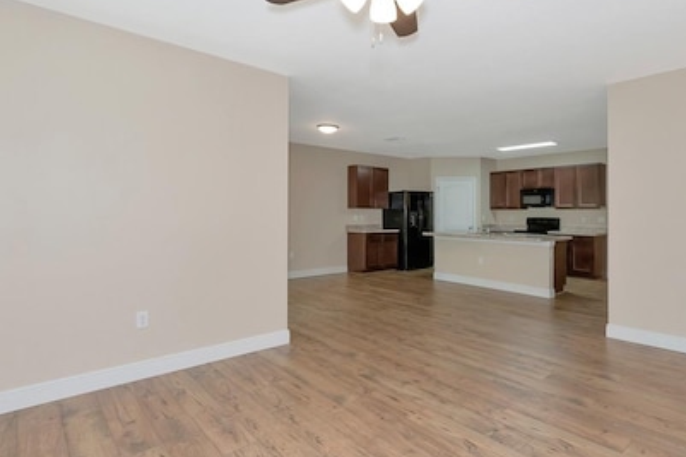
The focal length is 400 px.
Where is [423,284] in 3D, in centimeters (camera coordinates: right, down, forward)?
(138, 91, 644)

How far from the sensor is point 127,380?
299cm

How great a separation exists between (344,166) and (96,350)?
565 cm

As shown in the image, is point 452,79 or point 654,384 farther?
point 452,79

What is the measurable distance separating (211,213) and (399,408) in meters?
2.02

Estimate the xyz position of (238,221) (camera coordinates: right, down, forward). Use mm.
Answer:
(-806, -65, 3442)

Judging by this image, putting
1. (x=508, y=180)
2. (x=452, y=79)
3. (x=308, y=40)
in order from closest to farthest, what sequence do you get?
(x=308, y=40), (x=452, y=79), (x=508, y=180)

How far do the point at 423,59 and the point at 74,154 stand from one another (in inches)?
98.2

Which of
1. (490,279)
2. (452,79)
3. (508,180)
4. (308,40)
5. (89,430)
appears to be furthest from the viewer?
(508,180)

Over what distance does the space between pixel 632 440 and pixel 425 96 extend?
3.36 m

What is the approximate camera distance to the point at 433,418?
225cm

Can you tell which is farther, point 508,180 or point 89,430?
point 508,180

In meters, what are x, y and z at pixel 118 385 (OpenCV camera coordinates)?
(-1.45, 1.05, 2.95)

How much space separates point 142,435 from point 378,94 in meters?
3.35

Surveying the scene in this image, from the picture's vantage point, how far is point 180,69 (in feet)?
10.3

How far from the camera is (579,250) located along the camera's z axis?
6.80m

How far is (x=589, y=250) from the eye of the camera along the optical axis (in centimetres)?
664

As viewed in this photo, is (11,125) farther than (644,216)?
No

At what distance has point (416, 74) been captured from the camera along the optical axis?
3440mm

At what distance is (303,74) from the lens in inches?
140

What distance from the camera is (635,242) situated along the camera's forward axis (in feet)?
10.7

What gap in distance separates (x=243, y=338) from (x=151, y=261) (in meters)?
0.95

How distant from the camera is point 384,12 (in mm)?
1570
